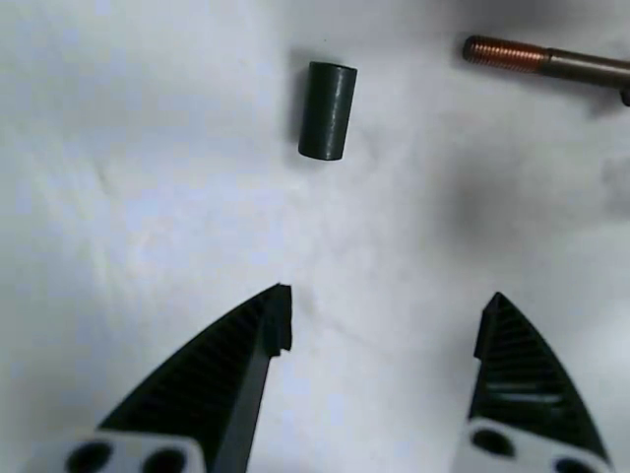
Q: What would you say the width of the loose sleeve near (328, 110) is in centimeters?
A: 1.7 centimeters
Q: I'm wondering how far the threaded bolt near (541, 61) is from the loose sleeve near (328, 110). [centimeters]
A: 8.0 centimeters
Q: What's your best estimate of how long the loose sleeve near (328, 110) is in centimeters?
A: 3.4 centimeters
